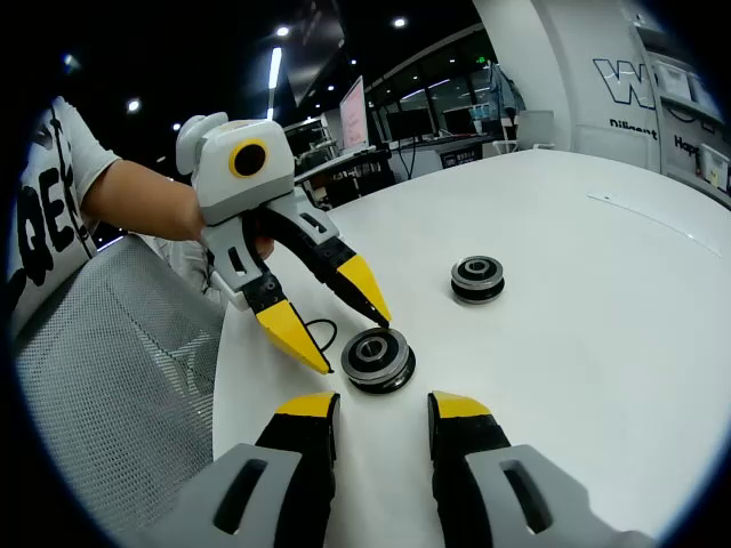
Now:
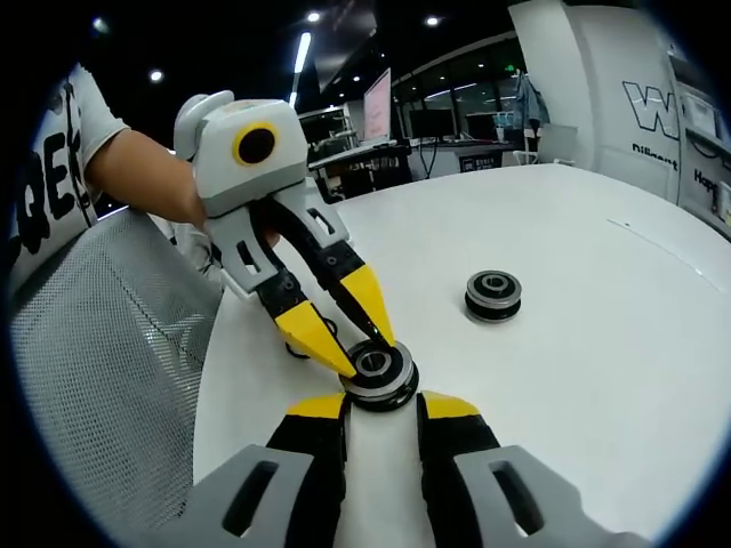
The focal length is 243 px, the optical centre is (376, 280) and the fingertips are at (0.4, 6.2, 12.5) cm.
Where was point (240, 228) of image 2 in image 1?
[233, 236]
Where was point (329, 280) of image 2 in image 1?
[326, 271]
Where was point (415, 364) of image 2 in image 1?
[410, 348]
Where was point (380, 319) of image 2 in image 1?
[377, 300]
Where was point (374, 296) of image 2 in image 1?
[369, 280]
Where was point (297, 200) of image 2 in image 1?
[289, 207]
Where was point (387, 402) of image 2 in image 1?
[385, 384]
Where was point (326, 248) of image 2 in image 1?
[320, 244]
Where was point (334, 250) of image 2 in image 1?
[327, 245]
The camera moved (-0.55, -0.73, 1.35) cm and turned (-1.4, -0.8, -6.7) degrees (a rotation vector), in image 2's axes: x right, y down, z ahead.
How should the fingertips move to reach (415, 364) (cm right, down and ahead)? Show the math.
In image 1: (410, 348)
Lens distortion: too large to triangulate
Depth by eye ≈ 13.1 cm
Right of the camera ≈ 2.2 cm
Down from the camera ≈ 4.8 cm
Offset = (right, down, depth) − fingertips = (2.2, 4.8, 13.1) − (0.4, 6.2, 12.5) = (1.8, -1.4, 0.6) cm
Between the fingers? maybe
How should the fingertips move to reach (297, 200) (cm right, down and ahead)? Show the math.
In image 1: (289, 207)
Lens distortion: small
With the camera's turn undone = (289, 207) rotated by (1.4, 0.8, 6.7) degrees = (302, 191)
Shift in y = 191 − 200 = -9 px, too small to triangulate
Depth by eye ≈ 15.1 cm
Right of the camera ≈ -5.3 cm
Down from the camera ≈ -5.4 cm
Offset = (right, down, depth) − fingertips = (-5.3, -5.4, 15.1) − (0.4, 6.2, 12.5) = (-5.7, -11.6, 2.6) cm
Between the fingers? no
